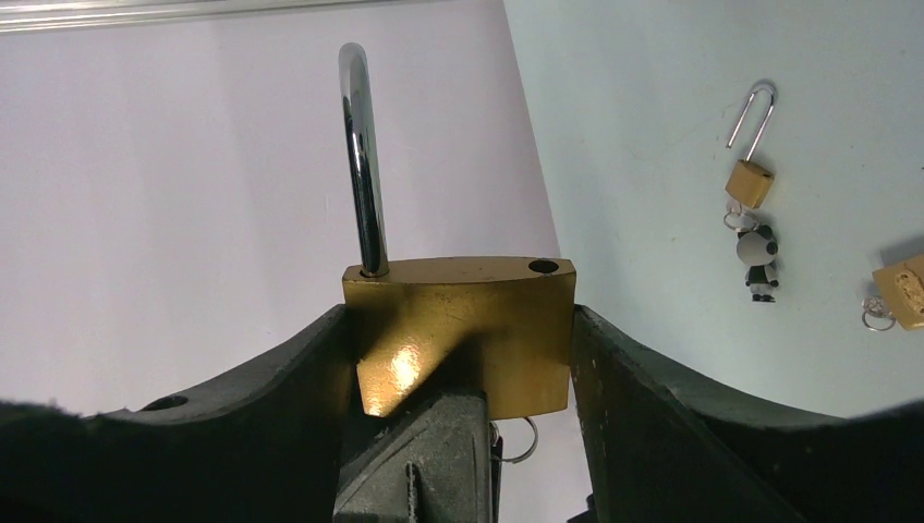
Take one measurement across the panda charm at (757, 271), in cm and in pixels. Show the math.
True size ≈ 5.7 cm
Endpoints: (756, 227), (758, 301)
Size in the image = √((758 − 756)² + (301 − 227)²) = 74 px
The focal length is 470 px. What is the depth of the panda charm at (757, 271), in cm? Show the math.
Depth = focal length × true size ÷ size in the image = 470 × 5.7 ÷ 74 = 36.2 cm
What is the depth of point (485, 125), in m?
0.787
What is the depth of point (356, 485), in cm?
14.2
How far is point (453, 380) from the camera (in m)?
0.134
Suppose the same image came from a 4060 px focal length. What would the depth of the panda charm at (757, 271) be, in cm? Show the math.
Depth = focal length × true size ÷ size in the image = 4060 × 5.7 ÷ 74 = 312.7 cm
